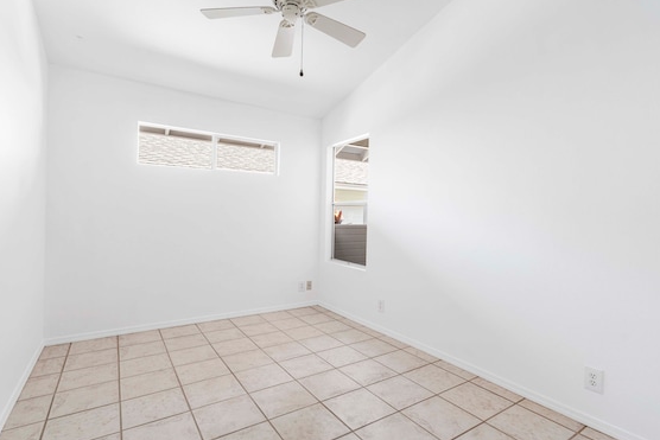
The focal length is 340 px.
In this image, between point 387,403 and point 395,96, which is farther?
point 395,96

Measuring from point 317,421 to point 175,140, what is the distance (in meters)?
3.36

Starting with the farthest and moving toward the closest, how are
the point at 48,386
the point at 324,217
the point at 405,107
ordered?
the point at 324,217 > the point at 405,107 > the point at 48,386

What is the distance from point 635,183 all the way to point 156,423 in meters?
3.18

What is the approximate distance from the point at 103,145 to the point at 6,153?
5.09 feet

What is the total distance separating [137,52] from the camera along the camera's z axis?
326 centimetres

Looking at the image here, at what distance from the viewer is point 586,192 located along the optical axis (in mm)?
2064

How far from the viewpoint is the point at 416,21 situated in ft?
10.2

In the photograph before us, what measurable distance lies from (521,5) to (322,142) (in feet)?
9.71

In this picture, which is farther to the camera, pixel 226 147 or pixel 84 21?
pixel 226 147

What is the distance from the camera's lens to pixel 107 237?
3612 millimetres

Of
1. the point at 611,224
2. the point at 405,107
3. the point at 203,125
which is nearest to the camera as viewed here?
the point at 611,224

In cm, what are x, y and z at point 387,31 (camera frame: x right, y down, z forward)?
(56, -181, 322)

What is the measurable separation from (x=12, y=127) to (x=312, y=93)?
288 cm

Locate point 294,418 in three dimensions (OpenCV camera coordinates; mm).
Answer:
(-218, 1254, 2134)

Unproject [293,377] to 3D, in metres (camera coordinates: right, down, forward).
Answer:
(-0.28, 1.26, 2.68)

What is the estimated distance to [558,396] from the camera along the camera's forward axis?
217cm

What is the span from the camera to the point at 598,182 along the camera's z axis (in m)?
2.01

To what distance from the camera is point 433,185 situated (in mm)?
3133

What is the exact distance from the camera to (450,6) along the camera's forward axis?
2.95 m

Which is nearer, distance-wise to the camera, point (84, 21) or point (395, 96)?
point (84, 21)

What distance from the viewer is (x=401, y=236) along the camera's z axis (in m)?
3.48

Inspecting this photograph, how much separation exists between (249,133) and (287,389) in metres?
3.11
